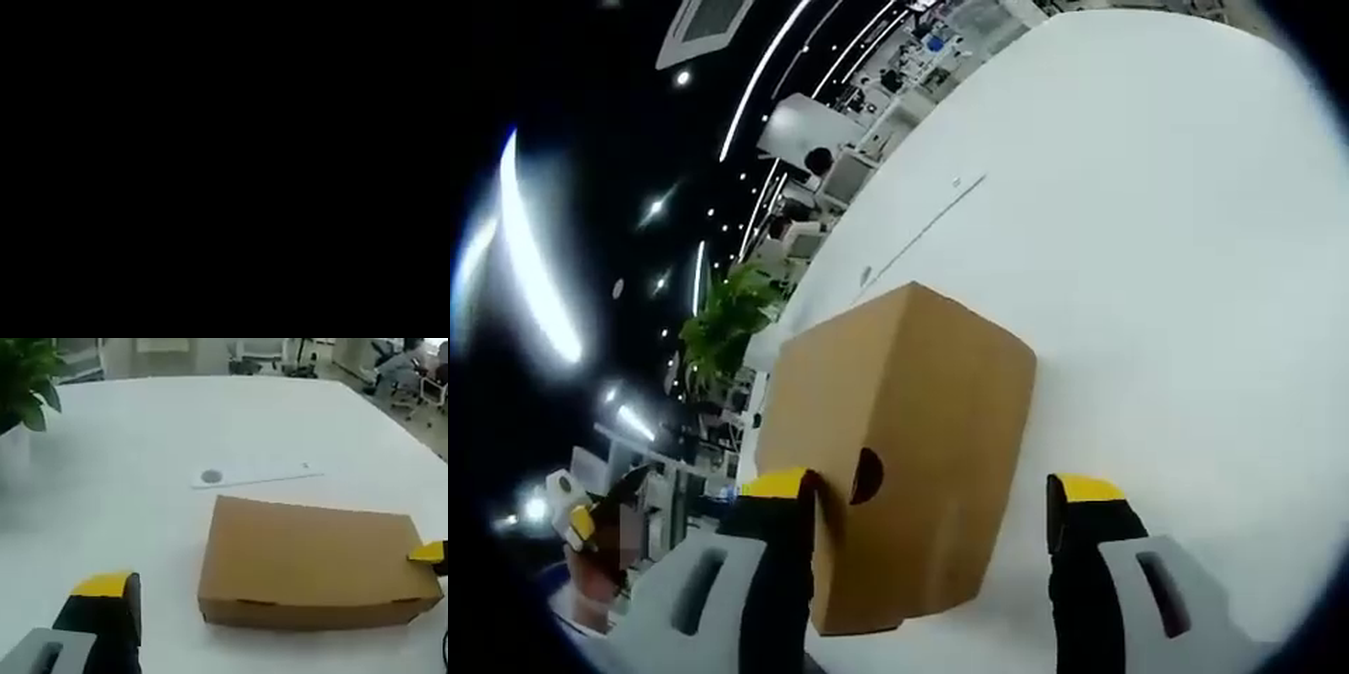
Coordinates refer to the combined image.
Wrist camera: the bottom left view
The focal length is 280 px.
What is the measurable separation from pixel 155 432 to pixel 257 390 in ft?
1.448

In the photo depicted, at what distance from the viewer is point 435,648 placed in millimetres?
289

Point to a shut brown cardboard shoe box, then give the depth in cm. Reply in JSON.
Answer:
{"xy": [314, 563], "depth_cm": 30.9}

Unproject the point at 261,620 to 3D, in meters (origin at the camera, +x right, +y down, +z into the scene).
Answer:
(0.038, 0.139, 0.315)

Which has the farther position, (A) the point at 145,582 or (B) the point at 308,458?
(B) the point at 308,458

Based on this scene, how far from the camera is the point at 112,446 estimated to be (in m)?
0.612

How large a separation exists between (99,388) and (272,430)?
2.061ft

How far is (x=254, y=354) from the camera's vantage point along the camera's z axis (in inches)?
87.81

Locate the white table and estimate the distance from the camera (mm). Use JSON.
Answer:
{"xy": [103, 504], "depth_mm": 484}

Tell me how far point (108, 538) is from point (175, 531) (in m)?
0.116

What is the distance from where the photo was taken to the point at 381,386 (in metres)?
2.957

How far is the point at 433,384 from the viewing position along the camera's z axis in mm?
2282

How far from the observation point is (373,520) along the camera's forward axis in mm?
359

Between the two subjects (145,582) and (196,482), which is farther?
(196,482)

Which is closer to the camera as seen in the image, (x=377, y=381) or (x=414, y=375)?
(x=414, y=375)

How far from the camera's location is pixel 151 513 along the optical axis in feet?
1.568

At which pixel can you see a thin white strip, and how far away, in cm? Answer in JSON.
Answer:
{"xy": [248, 479], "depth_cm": 56.0}

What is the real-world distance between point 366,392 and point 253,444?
3.431m

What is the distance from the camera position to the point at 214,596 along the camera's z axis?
0.281 metres

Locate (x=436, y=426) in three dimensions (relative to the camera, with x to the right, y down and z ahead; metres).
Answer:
(2.672, -0.947, 2.661)
